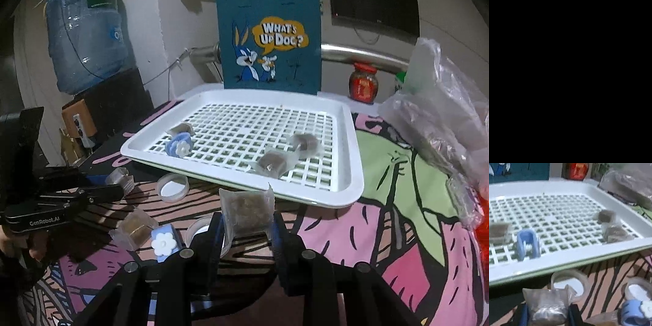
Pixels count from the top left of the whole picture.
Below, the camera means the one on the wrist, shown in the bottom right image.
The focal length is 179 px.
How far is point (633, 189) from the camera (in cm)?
42.5
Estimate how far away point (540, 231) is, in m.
0.255
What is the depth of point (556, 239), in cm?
24.4
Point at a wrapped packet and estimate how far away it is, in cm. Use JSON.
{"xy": [547, 307], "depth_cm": 11.6}
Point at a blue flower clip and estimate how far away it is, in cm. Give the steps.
Pixel: (528, 247)
Endpoints: (516, 246), (539, 242)
Size in the image = √((539 − 516)² + (246 − 242)²) = 23 px
True size ≈ 2.7 cm
Depth = focal length × true size / size in the image = 179 × 2.7 / 23 = 21.0 cm
